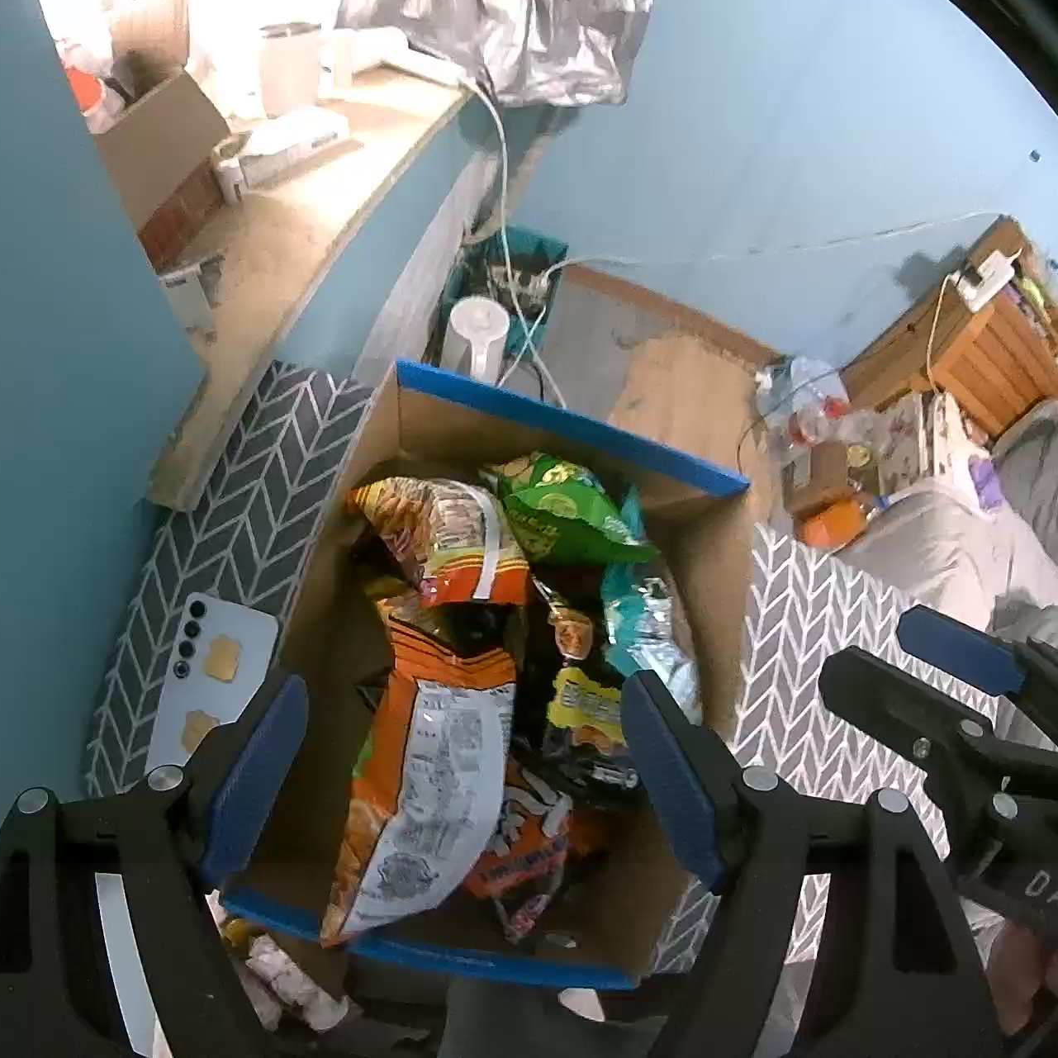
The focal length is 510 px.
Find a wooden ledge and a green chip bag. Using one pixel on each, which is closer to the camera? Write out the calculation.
Wooden ledge: pixel (291, 233), depth: about 38.3 cm
Green chip bag: pixel (567, 514), depth: about 25.0 cm
Compare the depths: 25.0 < 38.3
Closer to the camera: green chip bag
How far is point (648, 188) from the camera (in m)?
0.948
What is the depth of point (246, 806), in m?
0.077
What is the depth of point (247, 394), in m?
0.351
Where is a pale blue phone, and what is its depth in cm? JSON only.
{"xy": [212, 679], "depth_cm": 30.6}
